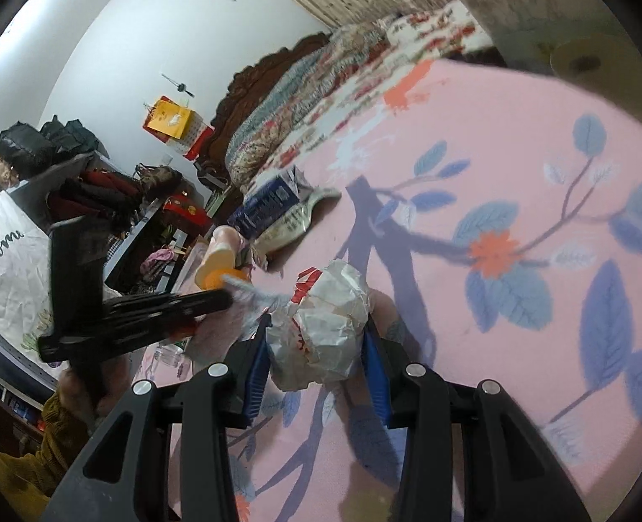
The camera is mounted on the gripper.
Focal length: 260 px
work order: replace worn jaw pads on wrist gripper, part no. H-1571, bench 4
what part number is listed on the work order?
H-1571
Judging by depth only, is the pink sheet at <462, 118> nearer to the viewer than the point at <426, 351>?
no
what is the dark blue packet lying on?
the bed with the floral pink sheet
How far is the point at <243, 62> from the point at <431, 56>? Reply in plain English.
About 198.9 centimetres, straight-line.
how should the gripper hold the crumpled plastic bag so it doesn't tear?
gently, with a light squeeze
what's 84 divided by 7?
12
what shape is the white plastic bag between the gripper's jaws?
it's a crumpled, roughly rounded bundle.
